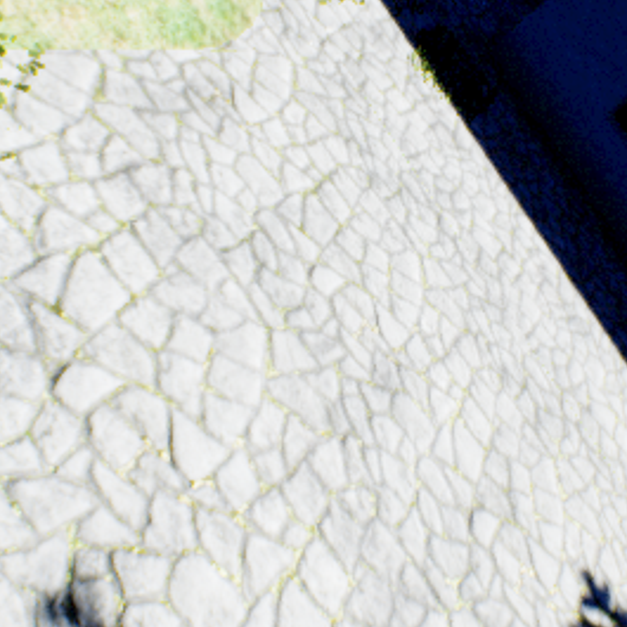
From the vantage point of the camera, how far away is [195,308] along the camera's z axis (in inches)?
221

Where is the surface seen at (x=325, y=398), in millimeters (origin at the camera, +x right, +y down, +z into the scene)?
(121, 640, 6020)

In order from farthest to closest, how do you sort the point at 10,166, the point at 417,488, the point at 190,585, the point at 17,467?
the point at 417,488 > the point at 10,166 > the point at 190,585 > the point at 17,467

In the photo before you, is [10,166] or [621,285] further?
[621,285]

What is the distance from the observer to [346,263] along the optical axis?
23.0 feet

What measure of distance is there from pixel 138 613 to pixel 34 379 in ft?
4.64

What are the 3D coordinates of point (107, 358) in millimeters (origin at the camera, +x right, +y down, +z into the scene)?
(-1247, 254, 4996)

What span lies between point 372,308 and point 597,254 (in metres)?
5.81

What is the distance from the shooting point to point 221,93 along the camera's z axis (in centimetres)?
704

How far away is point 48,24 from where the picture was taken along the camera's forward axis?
6.05 metres

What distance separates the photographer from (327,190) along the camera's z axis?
24.2 ft

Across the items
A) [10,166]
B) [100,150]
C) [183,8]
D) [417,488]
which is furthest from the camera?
[183,8]

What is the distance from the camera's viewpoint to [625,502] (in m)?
8.18

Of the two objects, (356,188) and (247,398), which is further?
(356,188)

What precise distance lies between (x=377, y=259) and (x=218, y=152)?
1.84 metres

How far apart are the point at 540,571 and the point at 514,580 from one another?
0.42 metres

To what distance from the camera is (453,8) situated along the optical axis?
12394 mm

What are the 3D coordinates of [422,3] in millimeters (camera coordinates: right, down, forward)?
(1738, -4955, 11545)

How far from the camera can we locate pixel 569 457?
7868 mm

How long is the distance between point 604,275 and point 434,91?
3.80 meters

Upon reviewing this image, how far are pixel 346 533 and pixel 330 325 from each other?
68.2 inches

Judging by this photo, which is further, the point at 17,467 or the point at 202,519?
the point at 202,519

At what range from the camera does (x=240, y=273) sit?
6.08 m
